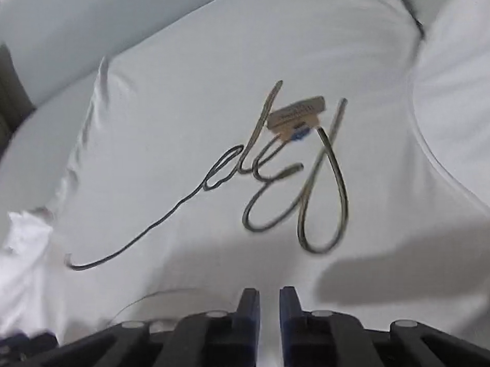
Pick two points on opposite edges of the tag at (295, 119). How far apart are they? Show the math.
Real span ≈ 5.0 cm
Endpoints: (268, 130), (325, 109)
Apparent span = √((325 − 268)² + (130 − 109)²) = 61 px
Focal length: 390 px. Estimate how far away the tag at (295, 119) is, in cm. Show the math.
Depth = focal length × real span / apparent span = 390 × 5.0 / 61 = 32.0 cm
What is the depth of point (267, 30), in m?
0.41
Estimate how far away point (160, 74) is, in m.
0.47
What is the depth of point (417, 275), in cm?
20.0
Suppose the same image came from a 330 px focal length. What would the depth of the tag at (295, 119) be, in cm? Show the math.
Depth = focal length × real span / apparent span = 330 × 5.0 / 61 = 27.0 cm
